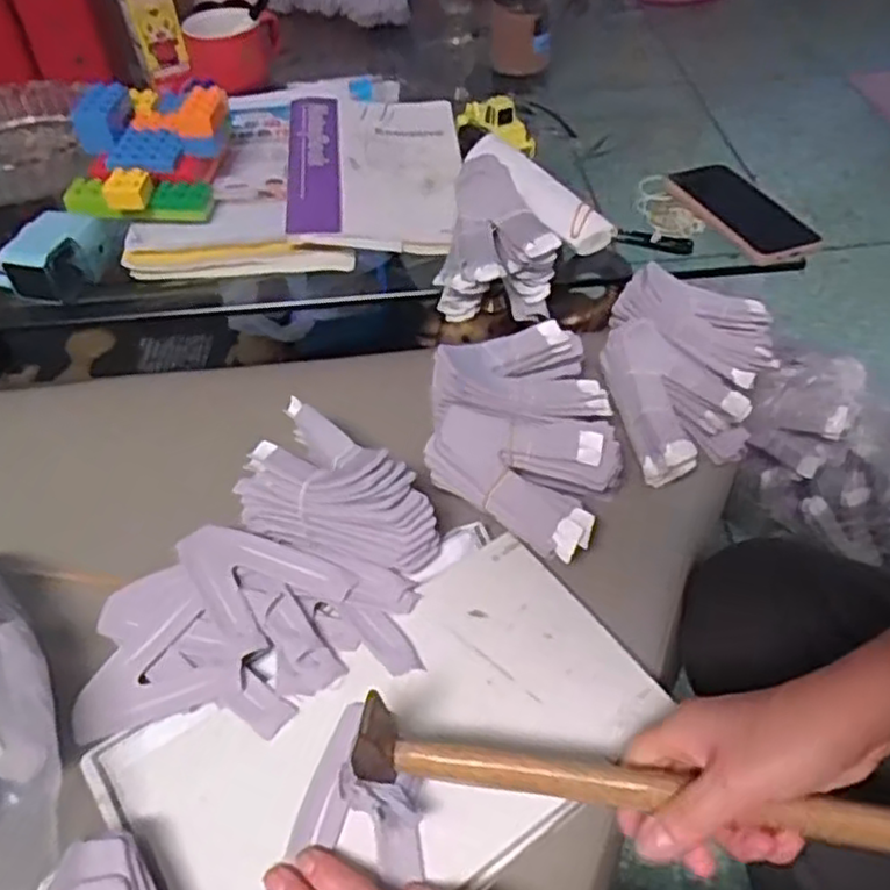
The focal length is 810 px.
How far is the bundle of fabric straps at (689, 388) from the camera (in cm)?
65.2
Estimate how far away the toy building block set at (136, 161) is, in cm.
79.9
